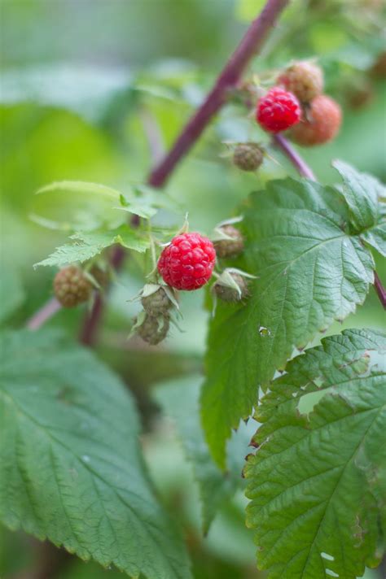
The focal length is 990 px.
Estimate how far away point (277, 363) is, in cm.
27.0
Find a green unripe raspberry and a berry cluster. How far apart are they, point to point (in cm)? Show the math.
Green unripe raspberry: at (303, 80), depth ≈ 31.3 cm
Berry cluster: at (300, 106), depth ≈ 31.2 cm
Offset across the image ≈ 0.9 cm
Depth offset = 31.3 - 31.2 = 0.1 cm
Total distance = √(offset across the image² + depth offset²) = √(0.9² + 0.1²) = 0.9 cm
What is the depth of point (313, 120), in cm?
32.2
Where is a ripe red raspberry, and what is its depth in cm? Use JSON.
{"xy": [187, 262], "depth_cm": 26.6}
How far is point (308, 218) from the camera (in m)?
0.290
